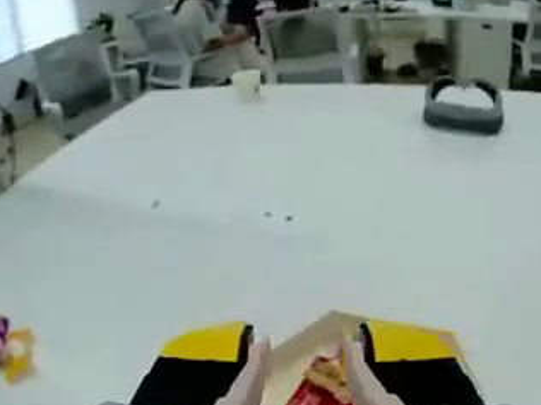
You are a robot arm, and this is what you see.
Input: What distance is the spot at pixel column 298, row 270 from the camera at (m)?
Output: 0.418 meters
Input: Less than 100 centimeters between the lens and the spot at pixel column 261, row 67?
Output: no
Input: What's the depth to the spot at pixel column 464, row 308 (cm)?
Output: 32.5 centimeters
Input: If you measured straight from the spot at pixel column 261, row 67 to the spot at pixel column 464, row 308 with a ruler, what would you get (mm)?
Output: 2449 millimeters
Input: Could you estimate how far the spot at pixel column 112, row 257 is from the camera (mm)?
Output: 484 millimeters
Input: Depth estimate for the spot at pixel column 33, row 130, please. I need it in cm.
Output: 395.7 centimeters
